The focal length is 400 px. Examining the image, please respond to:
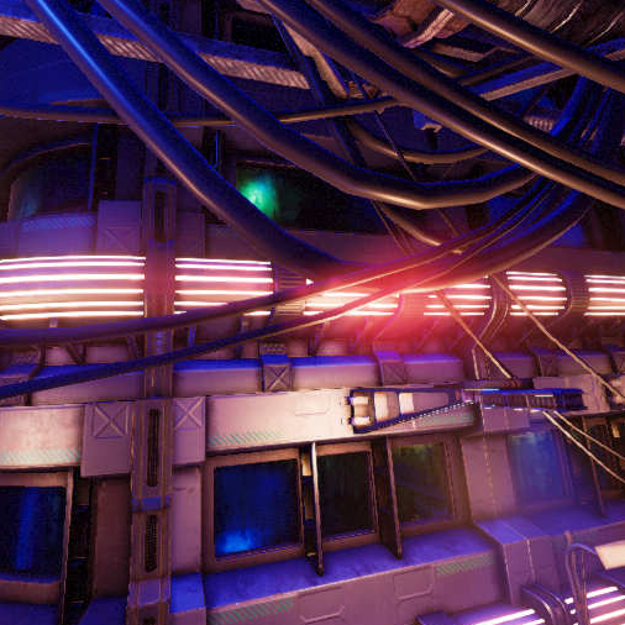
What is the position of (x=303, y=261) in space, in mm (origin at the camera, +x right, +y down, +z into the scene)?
(-61, -310, 2324)

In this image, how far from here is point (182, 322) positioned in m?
1.93

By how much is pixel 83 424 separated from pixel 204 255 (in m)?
2.45

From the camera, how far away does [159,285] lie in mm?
4504

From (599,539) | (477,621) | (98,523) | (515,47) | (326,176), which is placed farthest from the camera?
(599,539)

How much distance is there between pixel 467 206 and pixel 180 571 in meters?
7.64

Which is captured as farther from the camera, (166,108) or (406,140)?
(406,140)

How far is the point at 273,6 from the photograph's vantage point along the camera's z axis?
2.14m

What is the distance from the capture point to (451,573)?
5.79m

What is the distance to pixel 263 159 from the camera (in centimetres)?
653

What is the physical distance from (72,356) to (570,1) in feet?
20.9

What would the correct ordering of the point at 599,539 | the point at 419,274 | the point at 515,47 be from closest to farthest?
the point at 419,274 < the point at 515,47 < the point at 599,539

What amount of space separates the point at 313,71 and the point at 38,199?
4977 millimetres

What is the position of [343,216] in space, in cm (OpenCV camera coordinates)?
(55, -175, 709)

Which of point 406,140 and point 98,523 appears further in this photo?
point 406,140

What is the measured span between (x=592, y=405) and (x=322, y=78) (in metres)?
7.09

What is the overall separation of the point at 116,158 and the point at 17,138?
1.67 meters

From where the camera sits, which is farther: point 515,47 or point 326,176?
point 515,47

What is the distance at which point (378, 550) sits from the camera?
588 cm

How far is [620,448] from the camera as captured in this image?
314 inches

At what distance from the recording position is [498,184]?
3290 mm

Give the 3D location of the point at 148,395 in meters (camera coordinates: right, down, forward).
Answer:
(-2.02, 1.01, 4.79)

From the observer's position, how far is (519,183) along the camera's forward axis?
343 centimetres
